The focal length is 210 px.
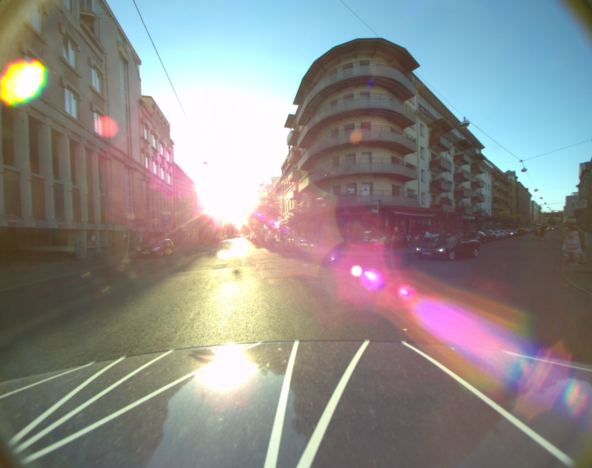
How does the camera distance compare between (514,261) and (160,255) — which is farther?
(160,255)

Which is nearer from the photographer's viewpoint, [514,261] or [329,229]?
[514,261]

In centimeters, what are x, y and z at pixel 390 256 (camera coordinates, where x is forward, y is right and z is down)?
(1426, 642, 138)

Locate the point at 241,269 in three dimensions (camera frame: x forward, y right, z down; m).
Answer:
(9.89, -2.67, 1.57)

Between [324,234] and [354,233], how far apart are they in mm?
3963

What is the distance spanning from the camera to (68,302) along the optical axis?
216 inches

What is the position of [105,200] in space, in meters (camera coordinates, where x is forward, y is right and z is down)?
(16.69, -15.35, -2.88)

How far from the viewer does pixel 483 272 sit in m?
8.62

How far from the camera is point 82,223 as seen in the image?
14.2 meters

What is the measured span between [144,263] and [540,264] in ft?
73.7

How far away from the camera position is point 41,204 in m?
11.4

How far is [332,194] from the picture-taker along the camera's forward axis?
20867 millimetres

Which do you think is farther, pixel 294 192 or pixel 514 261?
pixel 294 192

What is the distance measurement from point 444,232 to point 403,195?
44.6ft

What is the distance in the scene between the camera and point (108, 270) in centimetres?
1124

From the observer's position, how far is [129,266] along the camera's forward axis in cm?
1234

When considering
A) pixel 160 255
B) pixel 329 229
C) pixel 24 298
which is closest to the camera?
pixel 24 298

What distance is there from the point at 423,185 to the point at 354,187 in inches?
451

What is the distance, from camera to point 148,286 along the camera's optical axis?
7015 mm

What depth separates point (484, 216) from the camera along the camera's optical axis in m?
40.5

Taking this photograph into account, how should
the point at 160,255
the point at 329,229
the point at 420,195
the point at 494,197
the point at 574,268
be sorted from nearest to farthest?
the point at 574,268 → the point at 160,255 → the point at 329,229 → the point at 420,195 → the point at 494,197

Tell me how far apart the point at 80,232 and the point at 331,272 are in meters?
17.2

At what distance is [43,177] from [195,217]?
36345 mm
